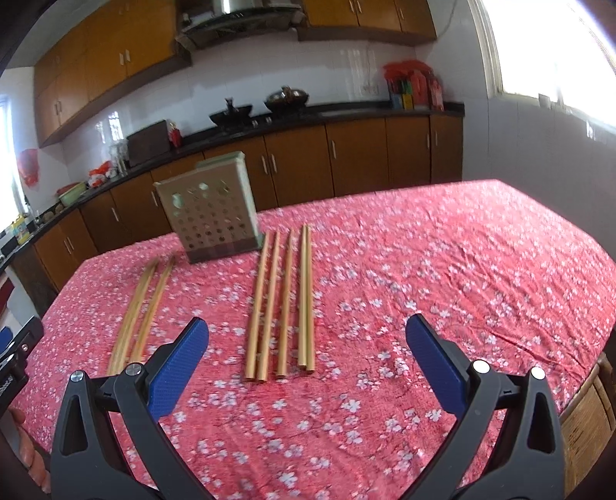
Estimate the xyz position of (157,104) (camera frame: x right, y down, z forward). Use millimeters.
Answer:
(-1252, -1216, 1406)

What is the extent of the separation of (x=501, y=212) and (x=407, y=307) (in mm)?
348

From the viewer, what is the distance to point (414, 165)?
1.54m

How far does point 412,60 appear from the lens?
4.828 feet

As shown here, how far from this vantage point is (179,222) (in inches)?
12.56

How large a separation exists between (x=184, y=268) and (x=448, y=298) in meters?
0.38

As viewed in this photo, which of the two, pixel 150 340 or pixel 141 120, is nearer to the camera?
pixel 150 340

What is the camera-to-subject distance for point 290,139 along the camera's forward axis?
131.7 cm

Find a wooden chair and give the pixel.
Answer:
(589, 419)

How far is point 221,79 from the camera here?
144.2cm

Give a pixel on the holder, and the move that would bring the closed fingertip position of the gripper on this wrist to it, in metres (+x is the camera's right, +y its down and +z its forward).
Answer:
(214,217), offset (-0.136, -0.083, 0.195)

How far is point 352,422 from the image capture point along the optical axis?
13.9cm

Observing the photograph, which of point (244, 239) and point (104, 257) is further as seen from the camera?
point (104, 257)

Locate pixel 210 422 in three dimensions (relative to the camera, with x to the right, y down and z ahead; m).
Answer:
(-0.080, 0.143, 0.146)

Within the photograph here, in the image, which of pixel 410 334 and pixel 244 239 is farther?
pixel 244 239

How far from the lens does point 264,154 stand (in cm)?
133.5

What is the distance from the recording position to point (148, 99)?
1.36 m

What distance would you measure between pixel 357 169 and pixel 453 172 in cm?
88.6

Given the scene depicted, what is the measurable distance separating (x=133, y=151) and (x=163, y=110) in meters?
0.43
